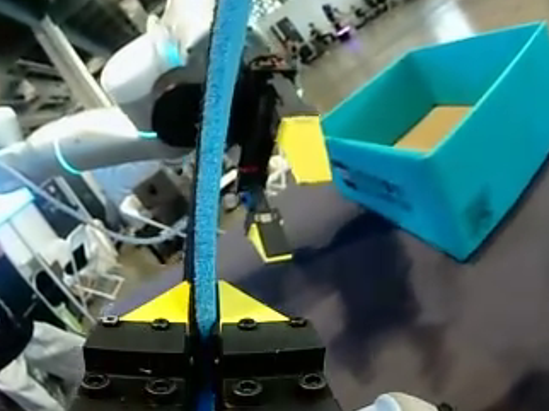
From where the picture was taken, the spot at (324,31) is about 683.5cm away.
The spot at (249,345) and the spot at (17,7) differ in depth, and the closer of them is the spot at (249,345).
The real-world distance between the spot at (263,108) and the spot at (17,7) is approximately 623.5cm.
